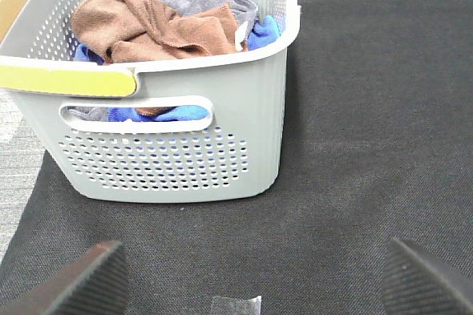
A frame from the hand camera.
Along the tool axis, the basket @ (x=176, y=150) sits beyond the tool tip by 23.7 centimeters.
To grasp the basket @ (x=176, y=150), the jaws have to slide left.
